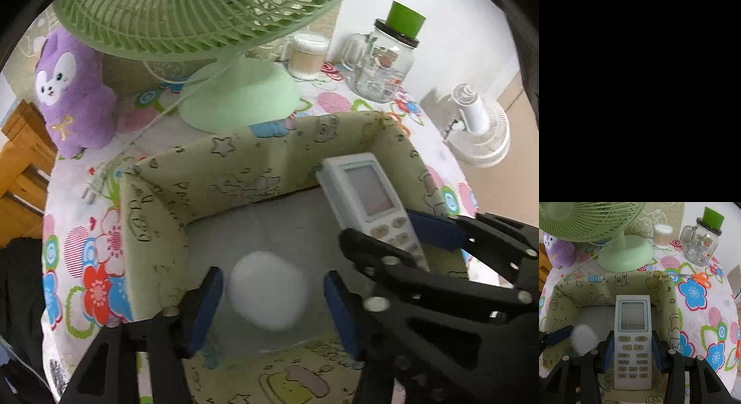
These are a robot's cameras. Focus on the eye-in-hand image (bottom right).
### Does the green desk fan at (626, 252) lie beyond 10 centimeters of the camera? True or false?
True

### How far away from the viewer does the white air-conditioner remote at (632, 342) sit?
10.0 centimeters

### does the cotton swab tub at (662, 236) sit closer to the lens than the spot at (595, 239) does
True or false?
False

